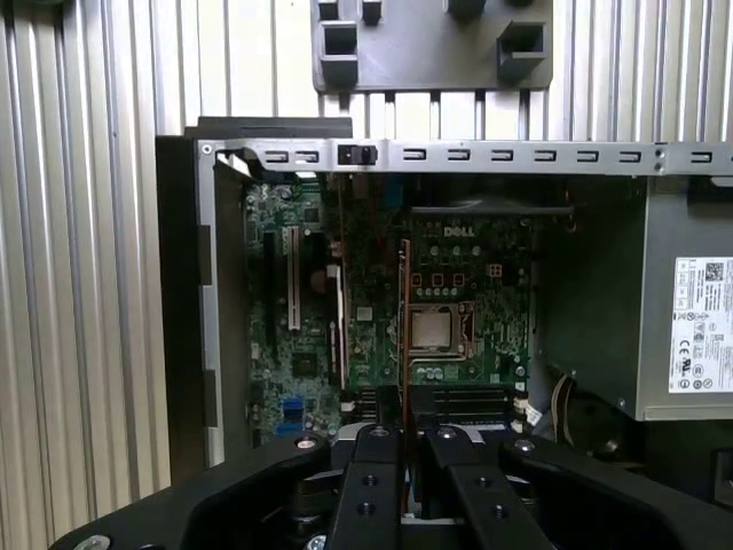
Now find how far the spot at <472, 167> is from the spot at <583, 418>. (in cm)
30.3
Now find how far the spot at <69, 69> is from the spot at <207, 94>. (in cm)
11.8
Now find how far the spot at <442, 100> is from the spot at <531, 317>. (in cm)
20.6
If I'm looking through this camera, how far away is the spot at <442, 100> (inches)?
15.3
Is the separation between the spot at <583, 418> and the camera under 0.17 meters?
no
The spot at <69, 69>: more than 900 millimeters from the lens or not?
no
